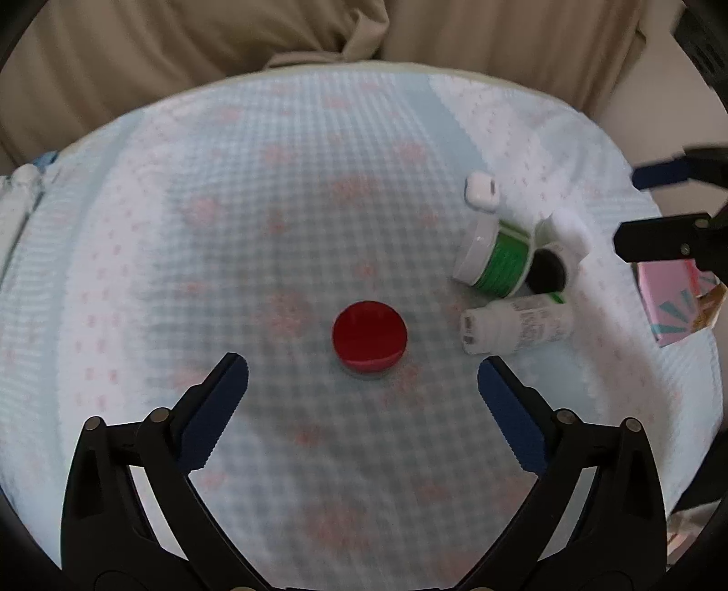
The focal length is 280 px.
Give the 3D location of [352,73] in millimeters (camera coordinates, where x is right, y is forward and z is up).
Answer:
(-23, 451, 447)

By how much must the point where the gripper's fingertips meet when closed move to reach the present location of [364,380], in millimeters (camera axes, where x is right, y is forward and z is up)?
(1, 97, -41)

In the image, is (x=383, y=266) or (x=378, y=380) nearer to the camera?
(x=378, y=380)

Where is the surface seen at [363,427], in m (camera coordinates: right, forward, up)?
(0.000, 0.208, -0.111)

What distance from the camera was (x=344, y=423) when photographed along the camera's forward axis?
208 mm

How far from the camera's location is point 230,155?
1.137ft

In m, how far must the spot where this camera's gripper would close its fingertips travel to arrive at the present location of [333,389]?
0.106

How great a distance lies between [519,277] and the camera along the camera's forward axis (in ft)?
0.747

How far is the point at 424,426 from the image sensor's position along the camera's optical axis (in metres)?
0.211

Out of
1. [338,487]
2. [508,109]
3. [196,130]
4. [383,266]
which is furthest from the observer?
[508,109]

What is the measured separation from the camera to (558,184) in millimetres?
374

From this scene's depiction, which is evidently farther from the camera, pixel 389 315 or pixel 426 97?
pixel 426 97

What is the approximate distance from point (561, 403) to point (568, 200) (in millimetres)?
337

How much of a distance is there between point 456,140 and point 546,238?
21.7cm

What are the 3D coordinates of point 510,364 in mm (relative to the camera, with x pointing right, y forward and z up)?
(145, 242, -73)

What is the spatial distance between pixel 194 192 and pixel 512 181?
0.467 metres

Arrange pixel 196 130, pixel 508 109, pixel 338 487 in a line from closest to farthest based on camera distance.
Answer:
pixel 338 487 < pixel 196 130 < pixel 508 109

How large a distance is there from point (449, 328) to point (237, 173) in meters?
0.333

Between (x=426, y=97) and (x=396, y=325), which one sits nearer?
(x=396, y=325)

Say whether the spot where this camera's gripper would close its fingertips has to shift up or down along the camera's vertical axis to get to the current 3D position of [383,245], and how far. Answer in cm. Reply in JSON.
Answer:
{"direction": "up", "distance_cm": 8.3}

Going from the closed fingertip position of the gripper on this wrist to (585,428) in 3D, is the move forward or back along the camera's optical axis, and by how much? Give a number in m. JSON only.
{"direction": "back", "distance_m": 0.073}

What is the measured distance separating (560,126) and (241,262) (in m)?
0.747

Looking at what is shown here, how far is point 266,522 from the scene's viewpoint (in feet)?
0.519

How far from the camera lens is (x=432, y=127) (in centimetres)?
39.8

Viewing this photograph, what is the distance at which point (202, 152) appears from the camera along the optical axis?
348 millimetres

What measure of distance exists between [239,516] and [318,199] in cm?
34.2

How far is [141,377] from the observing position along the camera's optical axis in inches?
7.97
